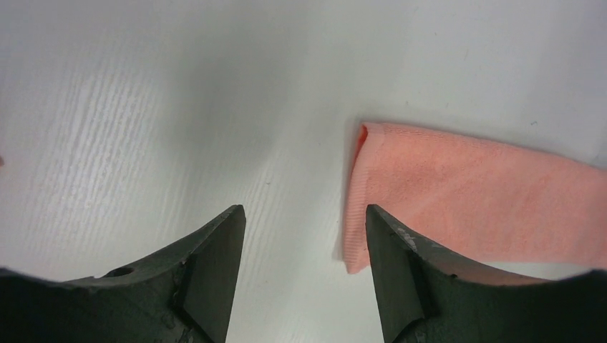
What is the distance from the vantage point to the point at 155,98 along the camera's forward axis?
0.592 feet

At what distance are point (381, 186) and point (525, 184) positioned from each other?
0.186 metres

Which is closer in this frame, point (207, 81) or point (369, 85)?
point (207, 81)

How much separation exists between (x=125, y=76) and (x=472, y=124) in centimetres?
27.6

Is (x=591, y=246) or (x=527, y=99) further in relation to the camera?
(x=591, y=246)

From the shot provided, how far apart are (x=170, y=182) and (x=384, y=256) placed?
143mm

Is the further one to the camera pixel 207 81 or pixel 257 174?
pixel 257 174

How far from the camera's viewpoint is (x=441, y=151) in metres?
0.272

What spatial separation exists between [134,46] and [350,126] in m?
0.147

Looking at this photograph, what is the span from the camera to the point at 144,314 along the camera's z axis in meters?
0.056

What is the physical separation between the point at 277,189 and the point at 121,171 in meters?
0.098

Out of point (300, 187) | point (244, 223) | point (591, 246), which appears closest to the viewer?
point (244, 223)

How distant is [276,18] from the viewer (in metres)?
0.195

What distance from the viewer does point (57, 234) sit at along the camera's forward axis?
0.177m

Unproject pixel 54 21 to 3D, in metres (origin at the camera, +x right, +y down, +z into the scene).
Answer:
(-0.128, -0.077, 0.155)

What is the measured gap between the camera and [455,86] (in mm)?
263

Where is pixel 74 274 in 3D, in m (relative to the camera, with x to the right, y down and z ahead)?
(-0.142, 0.062, 0.186)

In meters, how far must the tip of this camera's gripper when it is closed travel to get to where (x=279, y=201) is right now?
0.079

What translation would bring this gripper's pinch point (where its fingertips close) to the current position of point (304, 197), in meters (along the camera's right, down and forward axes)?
(-0.001, 0.000, 0.083)

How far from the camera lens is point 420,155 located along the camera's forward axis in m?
0.264

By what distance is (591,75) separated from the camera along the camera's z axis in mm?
332

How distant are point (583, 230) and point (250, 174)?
445 mm

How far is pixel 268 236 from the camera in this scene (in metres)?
0.228

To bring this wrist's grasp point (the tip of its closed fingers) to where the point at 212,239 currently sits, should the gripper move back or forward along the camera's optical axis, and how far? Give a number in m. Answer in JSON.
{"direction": "back", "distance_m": 0.052}

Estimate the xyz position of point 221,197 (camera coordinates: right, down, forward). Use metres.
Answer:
(-0.059, 0.017, 0.209)

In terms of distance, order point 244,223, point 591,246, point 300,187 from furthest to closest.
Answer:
point 591,246, point 300,187, point 244,223

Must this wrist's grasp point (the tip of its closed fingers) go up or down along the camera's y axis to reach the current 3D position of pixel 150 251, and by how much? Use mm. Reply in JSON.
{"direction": "down", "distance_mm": 33}
